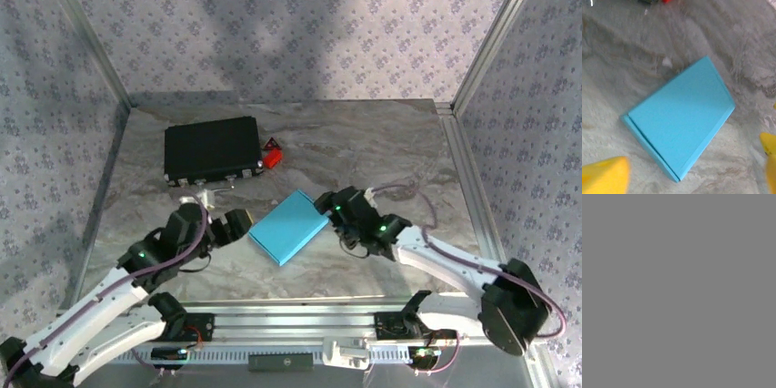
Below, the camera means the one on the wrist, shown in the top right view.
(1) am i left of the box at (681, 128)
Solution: No.
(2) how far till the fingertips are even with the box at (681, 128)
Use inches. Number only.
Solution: 6.2
